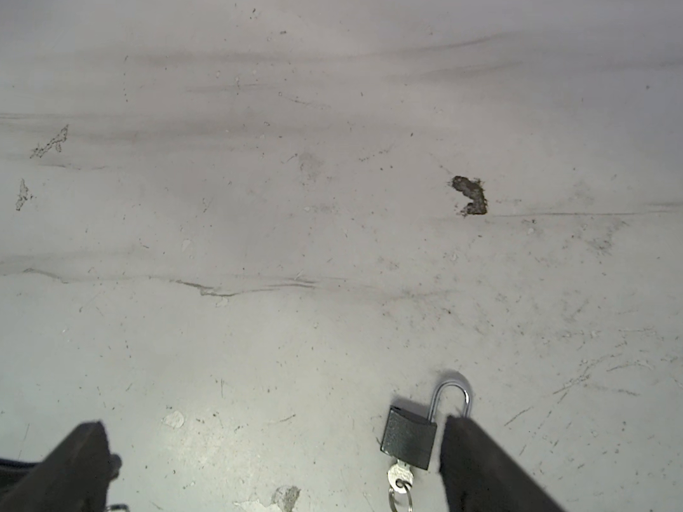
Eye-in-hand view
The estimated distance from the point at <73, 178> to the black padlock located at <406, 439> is 13 inches.
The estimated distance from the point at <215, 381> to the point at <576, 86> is 13 inches.
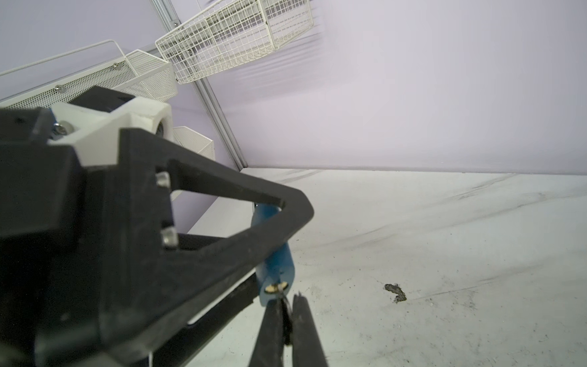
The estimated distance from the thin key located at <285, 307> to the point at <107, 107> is 5 inches.
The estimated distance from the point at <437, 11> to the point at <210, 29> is 18 inches.
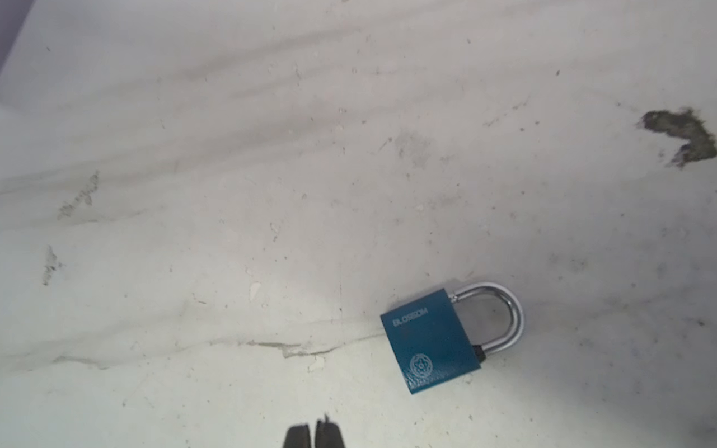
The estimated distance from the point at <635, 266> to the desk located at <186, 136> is 11 inches.
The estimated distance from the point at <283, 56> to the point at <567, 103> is 7 inches.
